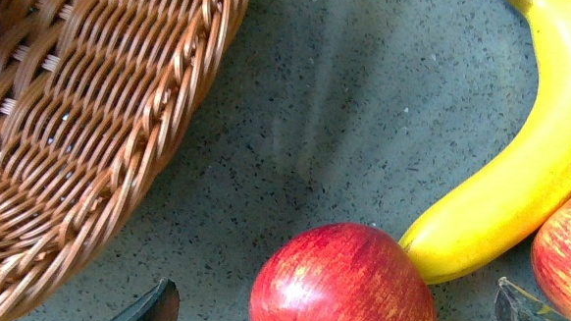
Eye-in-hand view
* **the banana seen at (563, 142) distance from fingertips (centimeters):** 15.2
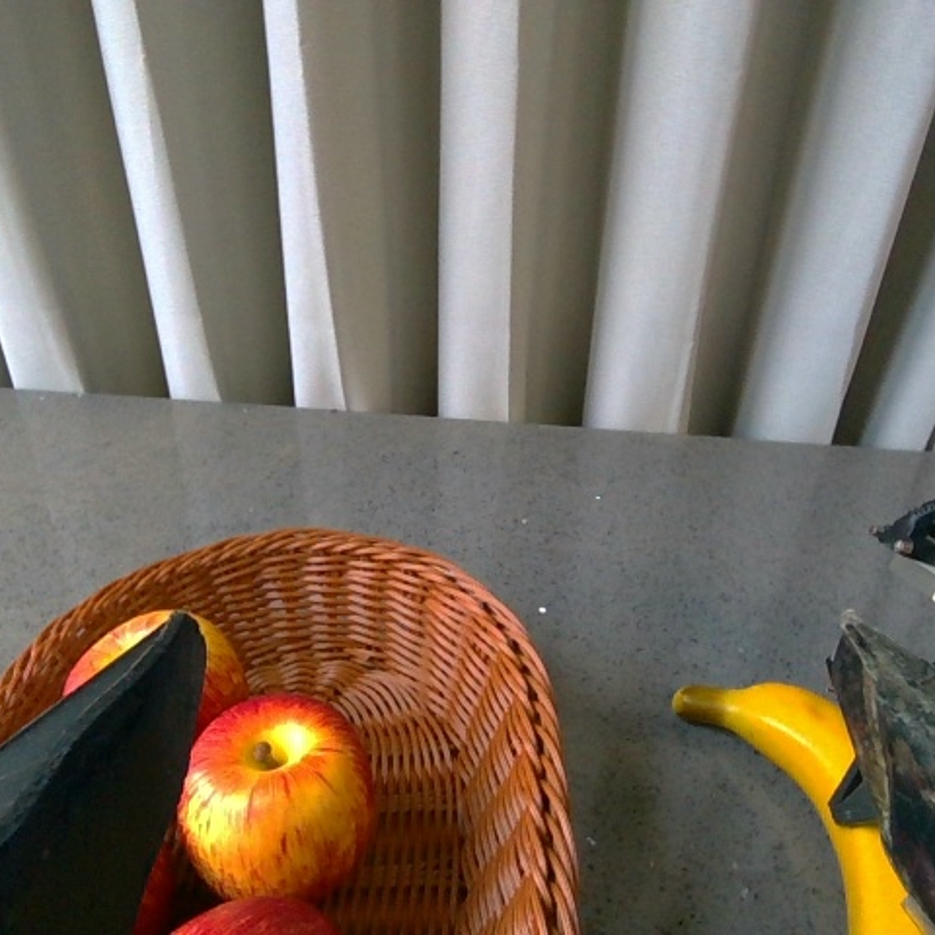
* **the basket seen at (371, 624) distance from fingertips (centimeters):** 31.3
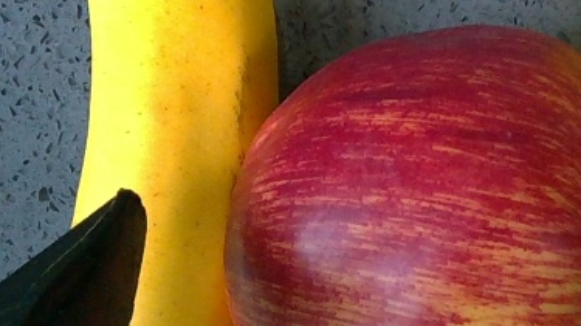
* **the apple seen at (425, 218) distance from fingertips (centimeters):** 2.2
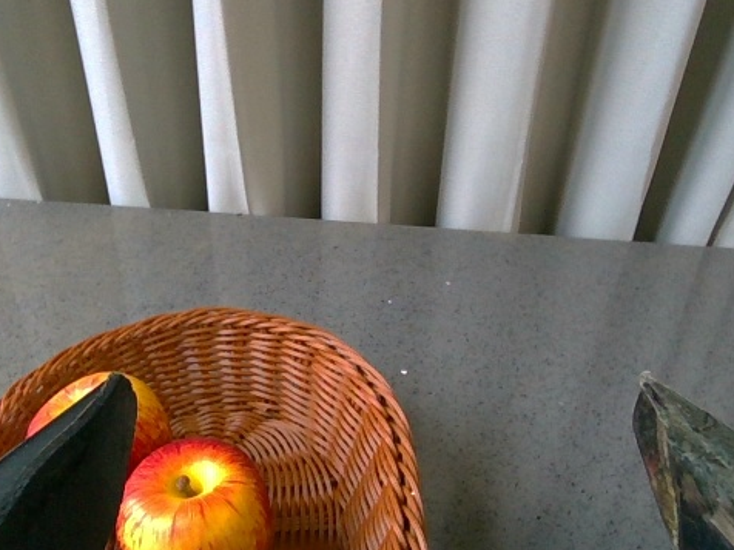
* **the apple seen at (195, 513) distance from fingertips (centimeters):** 19.4
